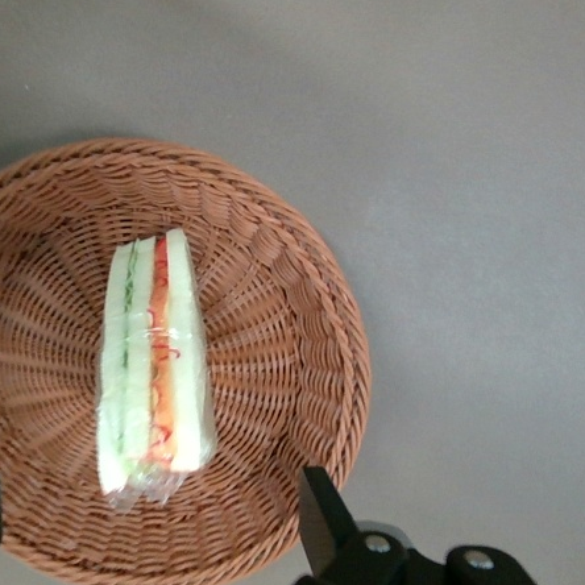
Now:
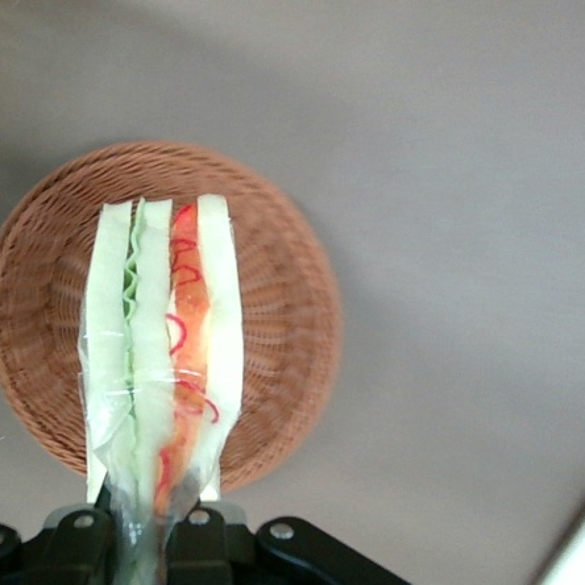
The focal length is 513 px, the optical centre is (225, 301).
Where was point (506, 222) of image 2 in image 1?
[572, 287]
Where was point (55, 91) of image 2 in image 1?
[25, 57]
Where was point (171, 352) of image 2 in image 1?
moved
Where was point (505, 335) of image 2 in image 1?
[552, 420]
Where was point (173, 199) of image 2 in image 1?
[166, 215]
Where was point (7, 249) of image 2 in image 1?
out of view
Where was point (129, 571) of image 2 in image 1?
moved
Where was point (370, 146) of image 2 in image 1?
[422, 177]
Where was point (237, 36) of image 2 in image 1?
[271, 16]
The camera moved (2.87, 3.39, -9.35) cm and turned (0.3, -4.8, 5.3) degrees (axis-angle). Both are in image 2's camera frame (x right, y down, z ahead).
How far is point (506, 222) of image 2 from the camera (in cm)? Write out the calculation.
In image 1: (572, 287)
Lens distortion: small
Without the rotation = (572, 287) rotated by (-0.3, 4.8, -5.3) degrees = (635, 253)
Parallax in x = 635 - 506 = 129 px
Pixels from centre = 635 - 225 = 410 px
Depth = (focal length * move right - pixels from centre * move ahead) / parallax = (513 * 2.87 - 410 * (-9.35)) / 129 = (1472.31 - (-3833.5)) / 129 = 5305.81 / 129 = 41.1 cm
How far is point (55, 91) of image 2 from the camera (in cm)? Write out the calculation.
In image 1: (25, 57)
Lens distortion: small
Without the rotation = (25, 57) rotated by (-0.3, 4.8, -5.3) degrees = (53, 84)
Parallax in y = 84 - 91 = -7 px, too small to triangulate
Estimated depth ≈ 43.2 cm
